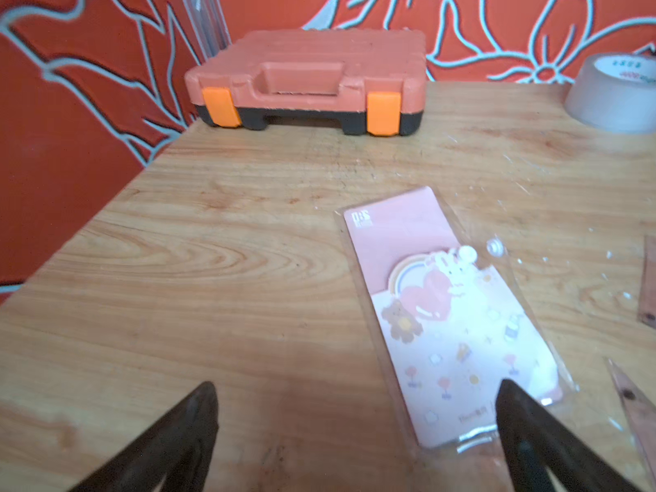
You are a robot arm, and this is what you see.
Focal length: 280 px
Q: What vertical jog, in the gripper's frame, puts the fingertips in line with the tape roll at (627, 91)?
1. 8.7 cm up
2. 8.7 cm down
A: 1.
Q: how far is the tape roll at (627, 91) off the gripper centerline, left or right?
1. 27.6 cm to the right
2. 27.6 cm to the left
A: 1.
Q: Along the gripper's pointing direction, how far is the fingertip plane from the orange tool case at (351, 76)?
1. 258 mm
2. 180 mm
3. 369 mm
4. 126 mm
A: 1.
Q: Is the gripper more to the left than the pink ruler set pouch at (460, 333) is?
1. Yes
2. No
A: 1.
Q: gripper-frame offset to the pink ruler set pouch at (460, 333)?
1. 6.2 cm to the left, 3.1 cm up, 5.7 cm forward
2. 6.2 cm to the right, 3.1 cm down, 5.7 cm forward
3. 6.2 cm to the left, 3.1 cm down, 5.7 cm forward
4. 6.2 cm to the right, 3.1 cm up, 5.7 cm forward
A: 2.
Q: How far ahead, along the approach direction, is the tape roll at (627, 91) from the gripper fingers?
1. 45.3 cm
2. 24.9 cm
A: 2.
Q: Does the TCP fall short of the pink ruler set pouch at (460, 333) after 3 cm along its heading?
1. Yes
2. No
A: 1.
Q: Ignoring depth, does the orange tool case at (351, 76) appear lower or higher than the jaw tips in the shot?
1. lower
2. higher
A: 2.
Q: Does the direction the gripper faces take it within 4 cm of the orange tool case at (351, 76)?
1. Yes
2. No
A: 2.
